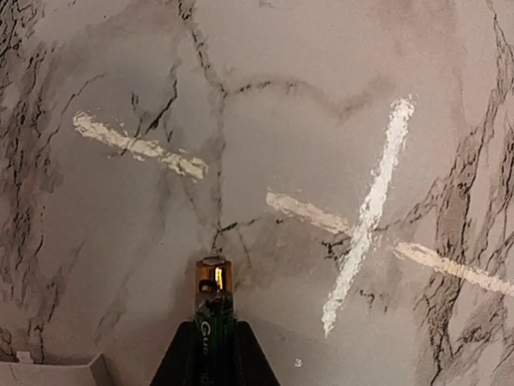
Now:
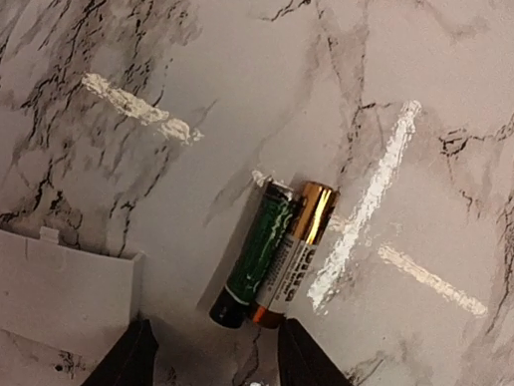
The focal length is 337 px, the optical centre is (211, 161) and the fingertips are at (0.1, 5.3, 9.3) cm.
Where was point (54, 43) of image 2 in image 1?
out of view
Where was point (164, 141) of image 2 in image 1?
[52, 278]
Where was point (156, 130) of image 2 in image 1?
[44, 269]
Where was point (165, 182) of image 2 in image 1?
[59, 311]
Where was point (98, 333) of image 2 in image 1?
out of view
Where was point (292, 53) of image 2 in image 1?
[143, 186]
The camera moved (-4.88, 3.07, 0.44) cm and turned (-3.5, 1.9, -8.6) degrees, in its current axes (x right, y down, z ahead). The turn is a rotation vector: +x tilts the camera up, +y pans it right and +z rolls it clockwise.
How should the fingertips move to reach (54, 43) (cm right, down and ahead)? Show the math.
Same point in image 1: out of view, so can't triangulate
Depth by eye: about 9.8 cm
Right of the camera: about -5.2 cm
Down from the camera: about -3.9 cm
From the fingertips = (right, down, depth) - fingertips = (-5.2, -3.9, 9.8) - (0.1, 5.3, 9.3) = (-5.3, -9.2, 0.5) cm
If I closed now, would that point be between the fingertips? no
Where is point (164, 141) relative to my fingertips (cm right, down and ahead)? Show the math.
Same point in image 1: (52, 278)
Lens distortion: too large to triangulate
Depth by eye: about 9.7 cm
Right of the camera = (x - centre x) * depth / focal length = (164 - 211) * 9.7 / 337 = -1.4 cm
Down from the camera = (y - centre y) * depth / focal length = (141 - 161) * 9.7 / 337 = -0.6 cm
From the fingertips = (right, down, depth) - fingertips = (-1.4, -0.6, 9.7) - (0.1, 5.3, 9.3) = (-1.5, -5.9, 0.4) cm
If I closed now, would that point be between the fingertips? no
